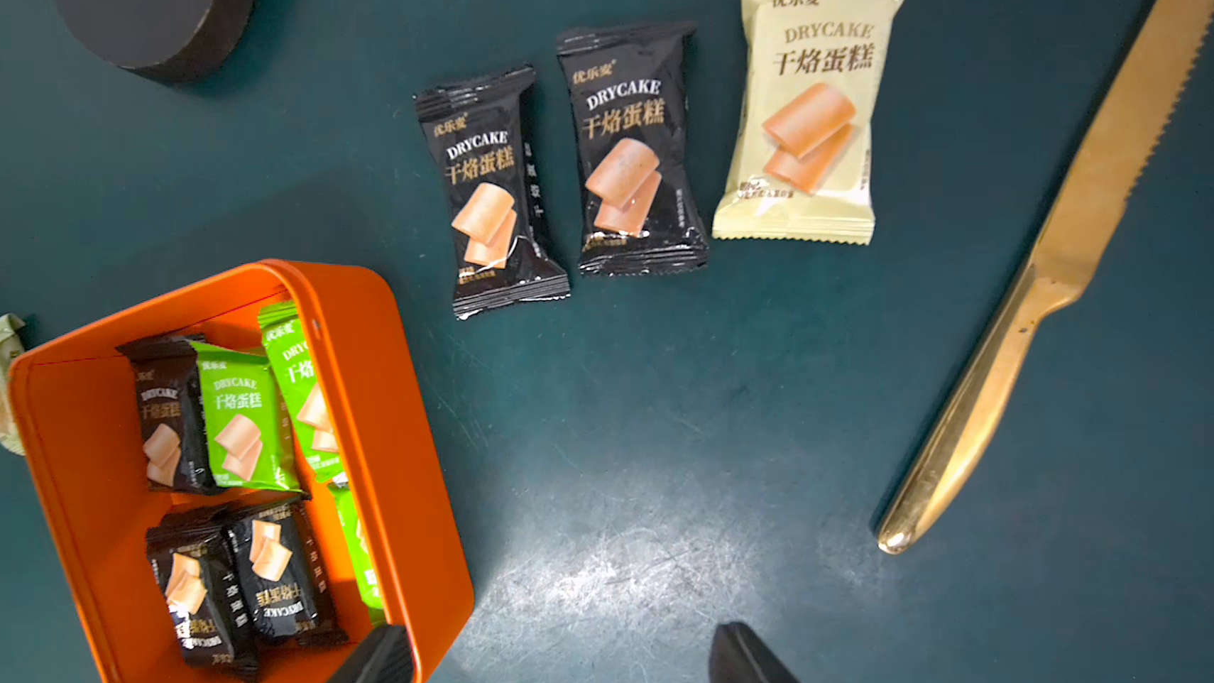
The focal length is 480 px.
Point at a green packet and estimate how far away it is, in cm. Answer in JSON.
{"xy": [243, 405], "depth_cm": 25.2}
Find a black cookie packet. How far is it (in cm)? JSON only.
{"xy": [644, 233], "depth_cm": 18.6}
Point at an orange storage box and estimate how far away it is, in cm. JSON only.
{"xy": [72, 388], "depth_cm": 25.7}
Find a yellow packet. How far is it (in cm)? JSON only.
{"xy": [815, 15], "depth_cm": 16.3}
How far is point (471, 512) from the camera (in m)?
0.243
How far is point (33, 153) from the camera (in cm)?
28.9
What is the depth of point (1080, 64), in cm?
15.8
